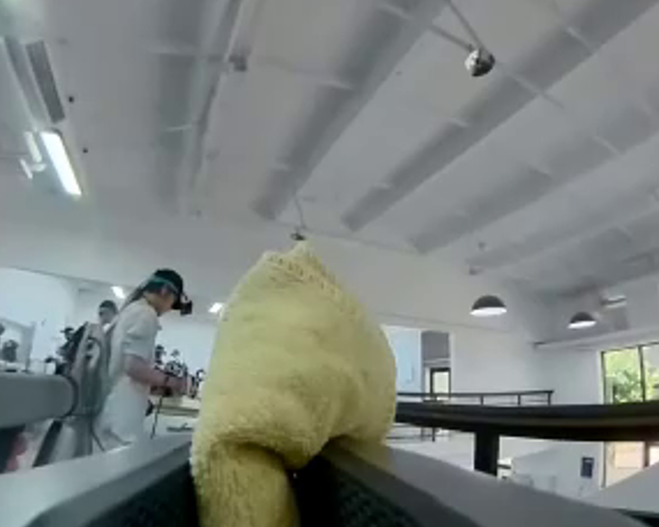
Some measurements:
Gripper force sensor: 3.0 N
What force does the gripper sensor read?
3.0 N
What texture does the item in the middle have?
It looks soft and fuzzy, like terry cloth.
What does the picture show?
A yellow fabric item is held up close to the camera in a bright, white-ceilinged room, with a person wearing headgear standing on the left.
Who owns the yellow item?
The photo can't tell who owns it.
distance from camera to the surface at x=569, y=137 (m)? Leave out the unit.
3.47
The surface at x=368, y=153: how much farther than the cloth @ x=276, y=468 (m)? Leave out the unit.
3.90
